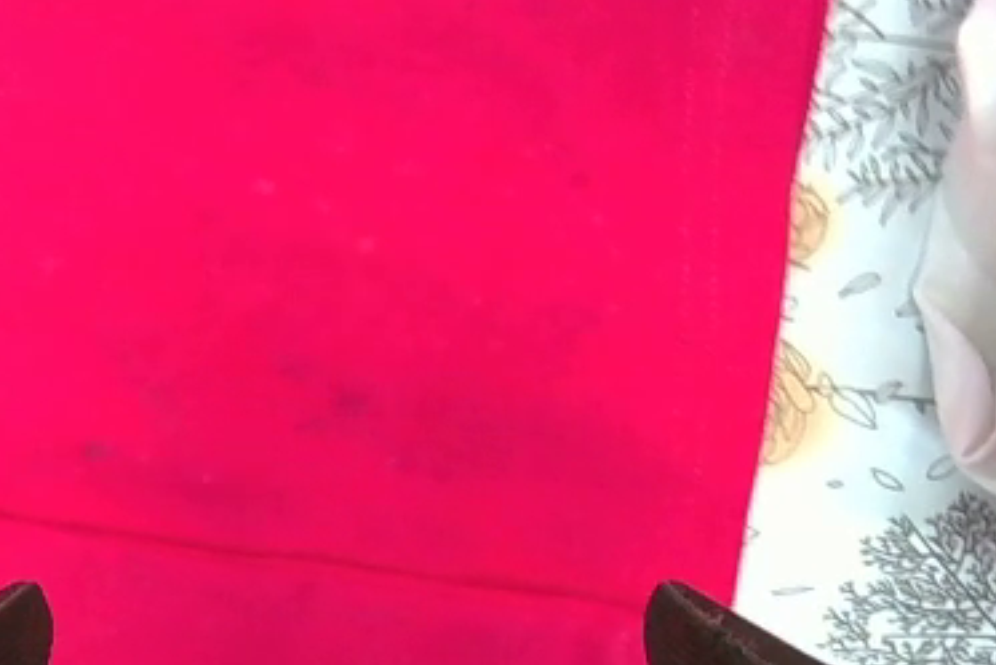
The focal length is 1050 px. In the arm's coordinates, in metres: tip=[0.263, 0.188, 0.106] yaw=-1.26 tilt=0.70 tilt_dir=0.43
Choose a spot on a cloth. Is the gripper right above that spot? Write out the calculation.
Cloth: at (201, 228)
Where the gripper would land: (391, 485)
Error right in the image ≈ -0.042 m
Error up in the image ≈ 0.058 m
Image right, in the arm's axes = (cos(yaw), sin(yaw)) = (cos(-1.26), sin(-1.26)) = (0.306, -0.952)
Image up, in the arm's axes = (-sin(yaw), cos(yaw)) = (0.952, 0.306)
Move = error right × image right + error up × image up = -0.042 × (0.306, -0.952) + 0.058 × (0.952, 0.306) = (0.042, 0.058) m
Goal = tip + move = (0.263, 0.188) + (0.042, 0.058) = (0.305, 0.246) m
Distance to move = √(0.042² + 0.058²) = 0.072 m
Lined up (within 0.02 m)? 0.072 ≥ 0.02, so no
